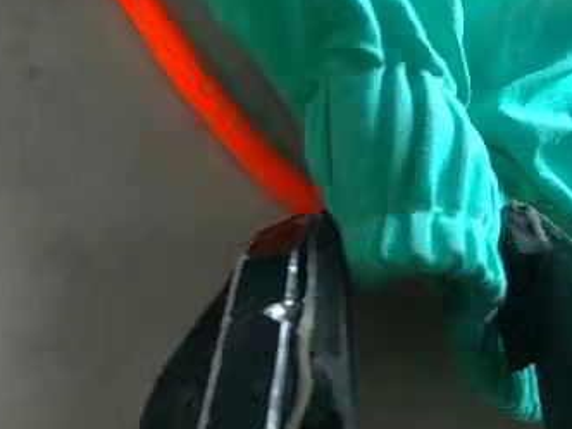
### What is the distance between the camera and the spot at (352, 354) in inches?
2.9in

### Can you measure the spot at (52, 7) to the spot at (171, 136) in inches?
1.0in

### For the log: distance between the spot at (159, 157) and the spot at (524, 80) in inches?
2.2in

